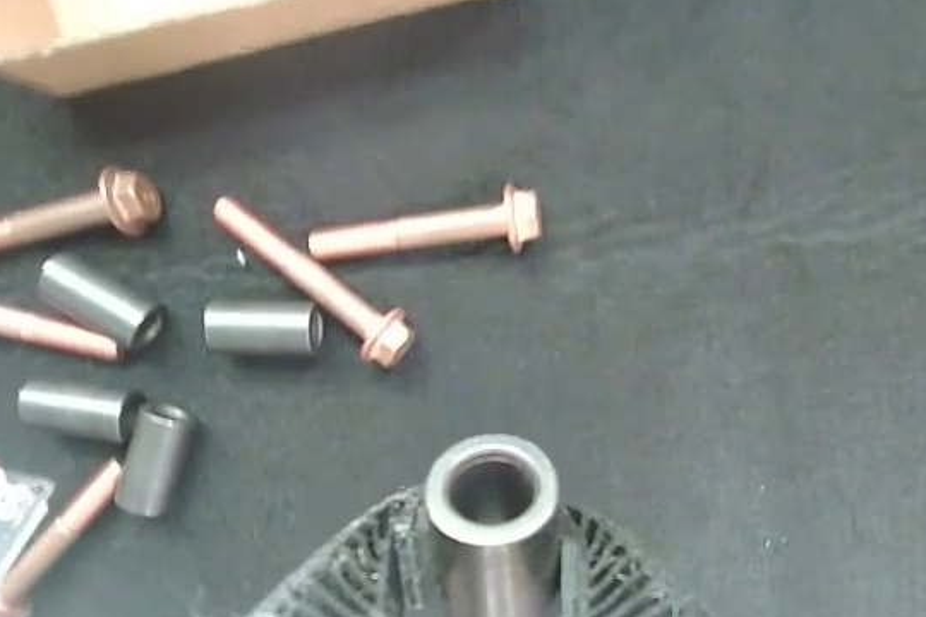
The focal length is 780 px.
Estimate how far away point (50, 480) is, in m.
0.285
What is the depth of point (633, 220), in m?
0.257
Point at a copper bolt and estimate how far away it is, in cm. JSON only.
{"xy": [386, 336], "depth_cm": 25.4}
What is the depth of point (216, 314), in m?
0.255
